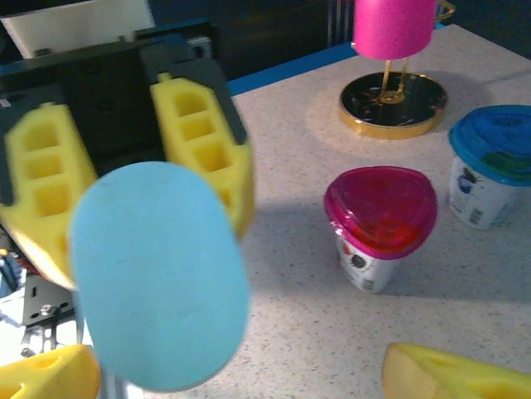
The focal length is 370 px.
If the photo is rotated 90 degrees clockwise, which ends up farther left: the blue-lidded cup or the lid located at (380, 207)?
The lid.
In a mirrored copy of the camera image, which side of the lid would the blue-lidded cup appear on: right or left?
Left.
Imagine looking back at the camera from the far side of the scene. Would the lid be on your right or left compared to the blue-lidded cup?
Right.
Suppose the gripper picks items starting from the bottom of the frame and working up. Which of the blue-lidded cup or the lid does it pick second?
The blue-lidded cup.
